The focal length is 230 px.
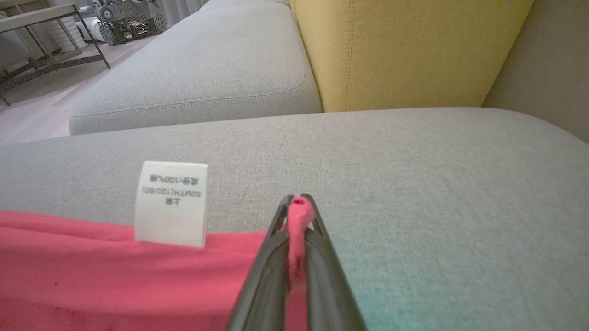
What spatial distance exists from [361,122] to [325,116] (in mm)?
49

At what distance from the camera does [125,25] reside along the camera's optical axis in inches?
93.89

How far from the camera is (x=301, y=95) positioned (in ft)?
1.546

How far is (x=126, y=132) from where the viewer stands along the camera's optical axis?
1.010 feet

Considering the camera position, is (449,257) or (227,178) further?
(227,178)

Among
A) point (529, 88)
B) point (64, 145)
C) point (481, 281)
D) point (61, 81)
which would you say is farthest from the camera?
point (61, 81)

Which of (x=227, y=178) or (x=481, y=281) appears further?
(x=227, y=178)

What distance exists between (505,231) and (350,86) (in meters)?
0.325

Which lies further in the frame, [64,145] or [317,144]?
[64,145]

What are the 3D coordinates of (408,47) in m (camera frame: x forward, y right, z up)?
(0.342, 0.175, 0.211)

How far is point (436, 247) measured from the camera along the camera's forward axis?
149 mm

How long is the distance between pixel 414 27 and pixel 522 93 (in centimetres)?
23.0

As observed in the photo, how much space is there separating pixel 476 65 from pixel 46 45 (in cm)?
346.2

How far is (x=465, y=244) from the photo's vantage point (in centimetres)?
15.0

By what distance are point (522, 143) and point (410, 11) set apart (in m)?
0.228

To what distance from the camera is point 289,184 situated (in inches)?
7.73

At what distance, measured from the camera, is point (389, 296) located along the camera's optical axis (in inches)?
5.13

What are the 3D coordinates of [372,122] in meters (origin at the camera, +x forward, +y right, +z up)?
(0.275, 0.094, 0.074)

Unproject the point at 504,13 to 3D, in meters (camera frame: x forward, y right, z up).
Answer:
(0.311, 0.308, 0.251)

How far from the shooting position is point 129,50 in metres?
2.152

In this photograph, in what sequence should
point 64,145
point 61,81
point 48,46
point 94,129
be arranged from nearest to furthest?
point 64,145 < point 94,129 < point 61,81 < point 48,46

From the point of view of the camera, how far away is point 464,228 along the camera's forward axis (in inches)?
6.25

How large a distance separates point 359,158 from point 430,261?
0.109 meters
